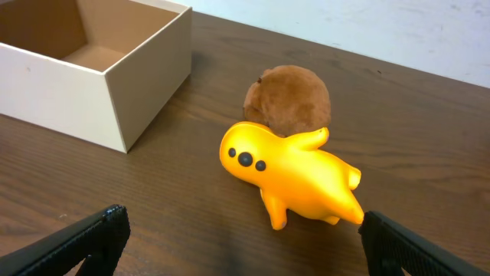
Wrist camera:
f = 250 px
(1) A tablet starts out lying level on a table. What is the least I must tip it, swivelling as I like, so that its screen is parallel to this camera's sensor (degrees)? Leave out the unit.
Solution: 45
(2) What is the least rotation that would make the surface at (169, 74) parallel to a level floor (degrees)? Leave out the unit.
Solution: 87
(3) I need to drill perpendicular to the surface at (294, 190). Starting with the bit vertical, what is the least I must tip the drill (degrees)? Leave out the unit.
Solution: 69
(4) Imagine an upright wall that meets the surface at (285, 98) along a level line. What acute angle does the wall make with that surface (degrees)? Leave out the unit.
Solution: 33
